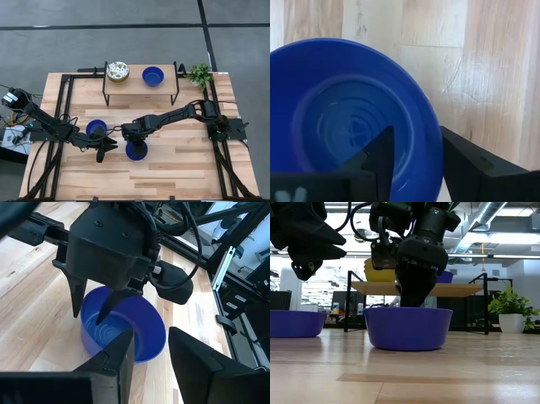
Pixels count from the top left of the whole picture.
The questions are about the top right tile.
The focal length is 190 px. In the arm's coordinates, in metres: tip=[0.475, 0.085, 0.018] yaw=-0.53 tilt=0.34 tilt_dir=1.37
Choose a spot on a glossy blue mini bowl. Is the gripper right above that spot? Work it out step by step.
Glossy blue mini bowl: at (328, 121)
Where the gripper would land: (416, 126)
Offset right in the picture ≈ -0.066 m
Offset up in the picture ≈ 0.001 m
Picture right, in the arm's axes = (cos(yaw), sin(yaw)) = (cos(-0.53), sin(-0.53)) = (0.863, -0.506)
Picture up, in the arm's axes = (-sin(yaw), cos(yaw)) = (0.506, 0.863)
Move = offset right * picture right + offset up * picture up = -0.066 * (0.863, -0.506) + 0.001 * (0.506, 0.863) = (-0.056, 0.034) m
Goal = tip + move = (0.475, 0.085) + (-0.056, 0.034) = (0.419, 0.119) m
Length of the move = sqrt((-0.056)^2 + 0.034^2) = 0.066 m
Lined up (within 0.02 m)? 0.066 >= 0.02, so no
